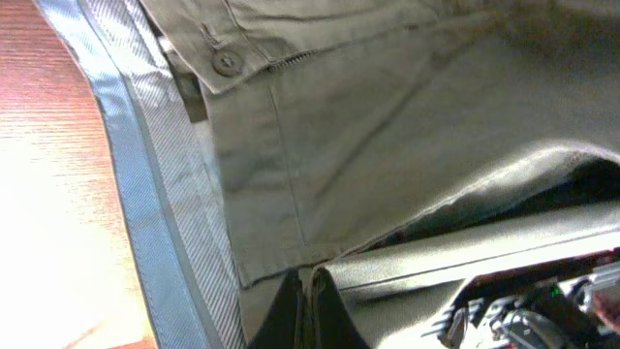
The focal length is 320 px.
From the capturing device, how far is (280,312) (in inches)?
2.66

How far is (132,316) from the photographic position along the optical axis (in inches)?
10.62

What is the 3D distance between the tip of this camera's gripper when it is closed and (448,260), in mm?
69

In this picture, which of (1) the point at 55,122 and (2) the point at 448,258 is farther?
(1) the point at 55,122

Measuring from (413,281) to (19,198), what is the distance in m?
0.23

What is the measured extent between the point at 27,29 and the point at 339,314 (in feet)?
0.63

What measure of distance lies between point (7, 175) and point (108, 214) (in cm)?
5.7

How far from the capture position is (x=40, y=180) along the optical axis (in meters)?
0.19

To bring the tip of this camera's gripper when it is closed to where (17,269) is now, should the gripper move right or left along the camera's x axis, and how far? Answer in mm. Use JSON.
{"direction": "left", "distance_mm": 201}

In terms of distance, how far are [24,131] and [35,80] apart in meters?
0.03

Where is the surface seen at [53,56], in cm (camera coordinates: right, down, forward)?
(-13.1, -6.0, 15.9)

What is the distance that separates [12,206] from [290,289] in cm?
21.0

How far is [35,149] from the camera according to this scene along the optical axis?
17.8 cm

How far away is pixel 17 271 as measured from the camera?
21.5cm

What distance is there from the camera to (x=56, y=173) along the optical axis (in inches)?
7.41

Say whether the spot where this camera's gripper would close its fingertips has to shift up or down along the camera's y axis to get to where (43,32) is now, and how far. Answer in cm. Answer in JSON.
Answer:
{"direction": "up", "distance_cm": 10.4}

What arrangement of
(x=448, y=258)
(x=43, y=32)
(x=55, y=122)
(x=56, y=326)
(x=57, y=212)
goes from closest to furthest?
(x=448, y=258), (x=43, y=32), (x=55, y=122), (x=57, y=212), (x=56, y=326)

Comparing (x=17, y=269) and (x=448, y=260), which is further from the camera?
(x=17, y=269)

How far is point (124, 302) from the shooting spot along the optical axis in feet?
0.85

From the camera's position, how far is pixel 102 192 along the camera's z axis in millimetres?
203

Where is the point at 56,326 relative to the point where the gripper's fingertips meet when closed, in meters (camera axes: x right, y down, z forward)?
(-0.203, 0.087, 0.154)

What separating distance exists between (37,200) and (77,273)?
6.8 cm

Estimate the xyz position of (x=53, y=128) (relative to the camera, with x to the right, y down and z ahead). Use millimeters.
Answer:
(-145, -26, 175)

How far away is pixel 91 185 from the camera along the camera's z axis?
7.82 inches

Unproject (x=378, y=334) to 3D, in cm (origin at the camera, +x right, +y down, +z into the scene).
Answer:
(2.7, 6.4, 12.5)

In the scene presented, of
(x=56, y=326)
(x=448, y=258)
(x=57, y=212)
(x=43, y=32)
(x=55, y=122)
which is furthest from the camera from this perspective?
(x=56, y=326)

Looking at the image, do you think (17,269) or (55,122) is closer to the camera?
(55,122)
